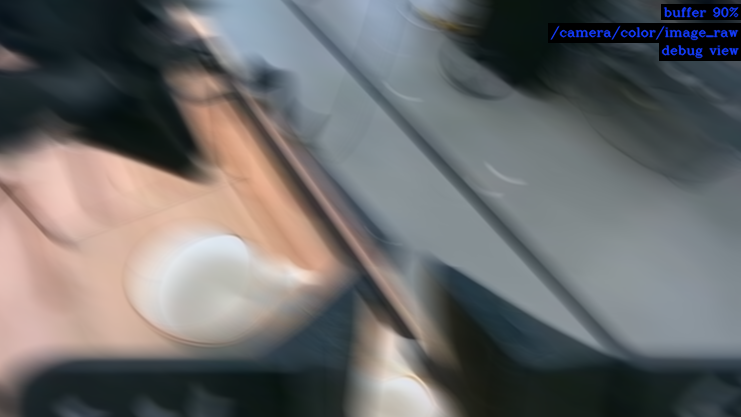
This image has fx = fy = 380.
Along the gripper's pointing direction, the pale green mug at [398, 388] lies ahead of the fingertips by 0.119 meters.
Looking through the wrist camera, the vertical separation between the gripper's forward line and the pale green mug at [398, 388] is 0.165 meters down.
